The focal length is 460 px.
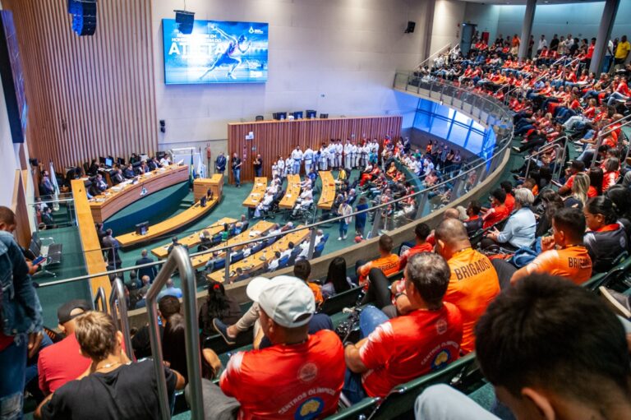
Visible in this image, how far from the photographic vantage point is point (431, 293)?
2182 millimetres

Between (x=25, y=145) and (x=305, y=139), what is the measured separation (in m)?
11.1

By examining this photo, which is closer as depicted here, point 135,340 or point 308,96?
point 135,340

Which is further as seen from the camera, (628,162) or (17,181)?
(17,181)

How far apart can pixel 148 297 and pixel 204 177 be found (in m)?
16.6

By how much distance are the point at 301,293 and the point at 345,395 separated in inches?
33.7

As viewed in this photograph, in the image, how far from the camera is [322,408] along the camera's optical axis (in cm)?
200

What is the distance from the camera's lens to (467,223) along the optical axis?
5.27 m

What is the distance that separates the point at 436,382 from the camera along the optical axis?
2.21 metres

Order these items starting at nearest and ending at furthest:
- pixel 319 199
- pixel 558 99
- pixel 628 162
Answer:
1. pixel 628 162
2. pixel 558 99
3. pixel 319 199

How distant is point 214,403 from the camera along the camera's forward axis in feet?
6.01

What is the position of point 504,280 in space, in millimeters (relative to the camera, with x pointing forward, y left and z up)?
(3221, -1329, -496)

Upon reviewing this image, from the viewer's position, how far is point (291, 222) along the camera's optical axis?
8609 millimetres

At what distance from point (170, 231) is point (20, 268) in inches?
389

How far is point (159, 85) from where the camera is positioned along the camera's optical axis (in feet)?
53.0

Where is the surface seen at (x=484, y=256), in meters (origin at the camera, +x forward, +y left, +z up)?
(2.85, -1.05, -0.29)

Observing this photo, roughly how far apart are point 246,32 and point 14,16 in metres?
7.93

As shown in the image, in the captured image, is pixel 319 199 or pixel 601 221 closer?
pixel 601 221

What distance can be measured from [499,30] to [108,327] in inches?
1079

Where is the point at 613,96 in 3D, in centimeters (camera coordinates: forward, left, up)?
(1129, -733, 279)

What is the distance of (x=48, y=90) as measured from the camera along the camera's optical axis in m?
13.6

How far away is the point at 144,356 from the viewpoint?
3367mm

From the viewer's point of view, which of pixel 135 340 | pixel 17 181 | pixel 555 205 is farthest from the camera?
pixel 17 181
